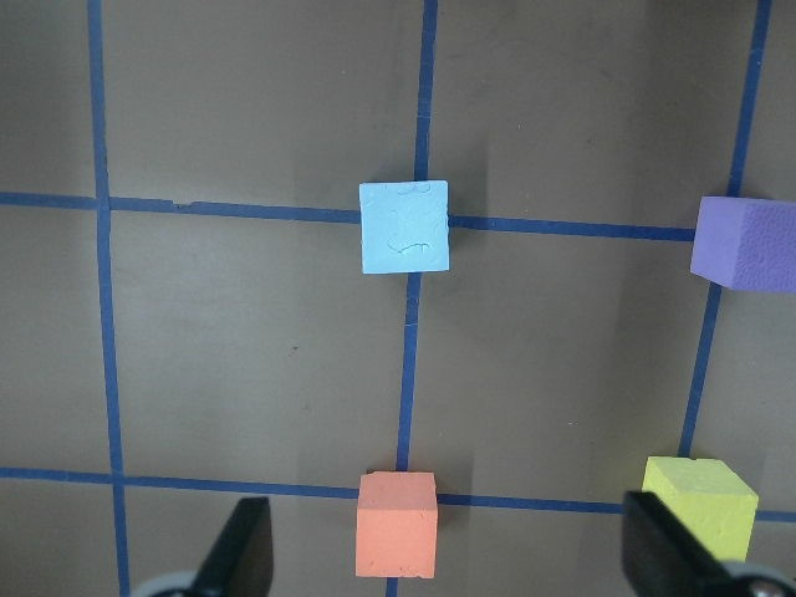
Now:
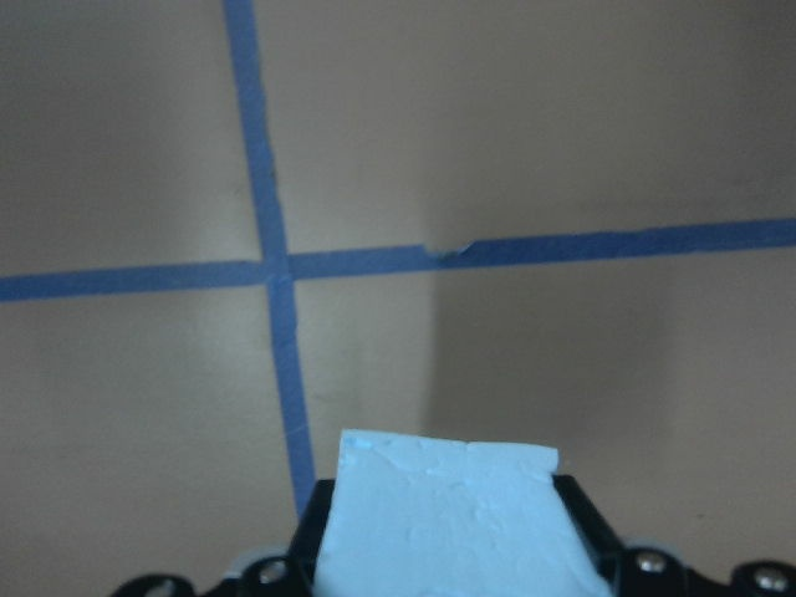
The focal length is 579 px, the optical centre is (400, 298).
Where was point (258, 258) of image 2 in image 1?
[93, 196]
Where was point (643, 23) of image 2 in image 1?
[268, 117]
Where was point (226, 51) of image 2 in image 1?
[88, 101]
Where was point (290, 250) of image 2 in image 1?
[109, 194]
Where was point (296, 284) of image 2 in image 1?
[111, 211]
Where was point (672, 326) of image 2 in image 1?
[281, 252]
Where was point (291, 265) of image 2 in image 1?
[109, 202]
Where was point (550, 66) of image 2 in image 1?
[229, 129]
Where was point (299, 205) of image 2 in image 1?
[115, 174]
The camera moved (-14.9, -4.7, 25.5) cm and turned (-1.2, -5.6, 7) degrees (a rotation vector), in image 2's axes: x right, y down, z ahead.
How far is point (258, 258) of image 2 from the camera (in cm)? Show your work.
Same point in image 1: (93, 196)
Lens distortion: small
With the camera's turn undone = (93, 196) rotated by (1.2, 5.6, -7) degrees = (151, 222)
Parallax in x = 151 − 258 = -107 px
Pixels from centre = 151 − 400 = -249 px
Depth = (focal length × move right − pixels from centre × move ahead) ÷ parallax = (579 × (-14.9) − (-249) × 25.5) ÷ (-107) = (-8627.1 − (-6349.5)) ÷ (-107) = -2277.6 ÷ (-107) = 21.3 cm
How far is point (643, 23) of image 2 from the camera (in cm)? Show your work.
Same point in image 1: (268, 117)
Lens distortion: small
With the camera's turn undone = (268, 117) rotated by (1.2, 5.6, -7) degrees = (304, 121)
Parallax in x = 304 − 643 = -339 px
Pixels from centre = 304 − 400 = -96 px
Depth = (focal length × move right − pixels from centre × move ahead) ÷ parallax = (579 × (-14.9) − (-96) × 25.5) ÷ (-339) = (-8627.1 − (-2448)) ÷ (-339) = -6179.1 ÷ (-339) = 18.2 cm
